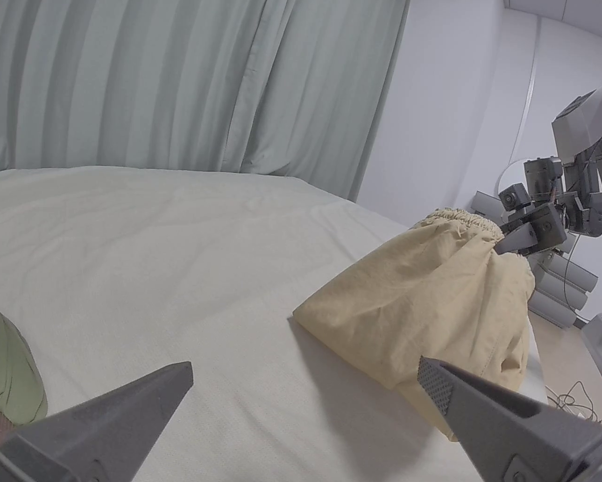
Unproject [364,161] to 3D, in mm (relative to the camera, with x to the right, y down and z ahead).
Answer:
(582, -730, 2131)

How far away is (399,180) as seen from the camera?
6.780 ft

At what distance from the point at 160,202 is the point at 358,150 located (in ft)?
5.970

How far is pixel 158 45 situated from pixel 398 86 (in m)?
1.938

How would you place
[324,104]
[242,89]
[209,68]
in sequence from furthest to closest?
[324,104] → [242,89] → [209,68]

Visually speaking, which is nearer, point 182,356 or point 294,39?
point 182,356

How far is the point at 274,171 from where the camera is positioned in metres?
1.530

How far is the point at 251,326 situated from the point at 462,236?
0.273 metres

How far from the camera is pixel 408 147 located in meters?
1.966

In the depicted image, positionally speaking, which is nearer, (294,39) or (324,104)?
(294,39)

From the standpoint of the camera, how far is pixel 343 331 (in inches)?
9.89

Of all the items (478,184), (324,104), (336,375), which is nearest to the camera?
(336,375)

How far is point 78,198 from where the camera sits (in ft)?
1.568

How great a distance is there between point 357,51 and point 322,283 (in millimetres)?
1866

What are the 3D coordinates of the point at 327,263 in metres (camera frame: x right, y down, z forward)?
(0.057, 0.049, 0.516)

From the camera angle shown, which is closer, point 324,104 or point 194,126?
point 194,126

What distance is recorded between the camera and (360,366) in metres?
0.230

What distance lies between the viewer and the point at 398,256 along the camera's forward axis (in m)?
0.277

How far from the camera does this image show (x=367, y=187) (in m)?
2.208

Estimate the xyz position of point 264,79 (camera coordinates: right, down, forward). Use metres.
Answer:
(-0.197, -0.865, 1.150)

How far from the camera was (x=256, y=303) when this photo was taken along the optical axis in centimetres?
34.0

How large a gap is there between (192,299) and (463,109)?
7.828 ft

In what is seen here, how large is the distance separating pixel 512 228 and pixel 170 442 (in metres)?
0.434
